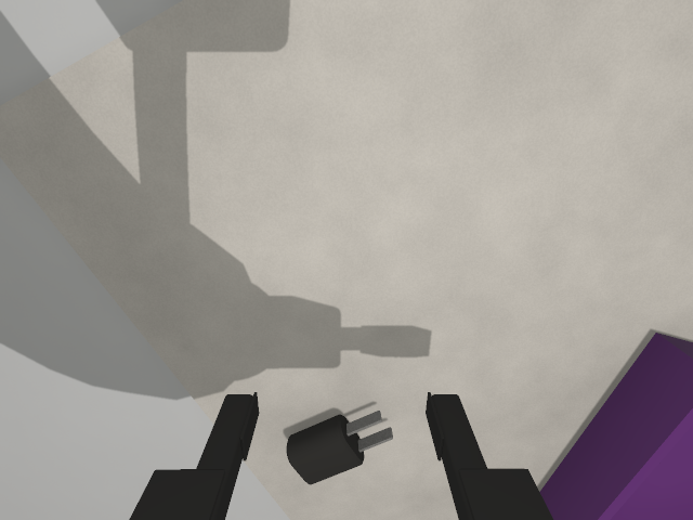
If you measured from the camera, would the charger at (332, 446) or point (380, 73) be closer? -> point (380, 73)
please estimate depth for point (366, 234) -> 0.155 metres
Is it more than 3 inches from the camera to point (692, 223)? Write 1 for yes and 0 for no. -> 1
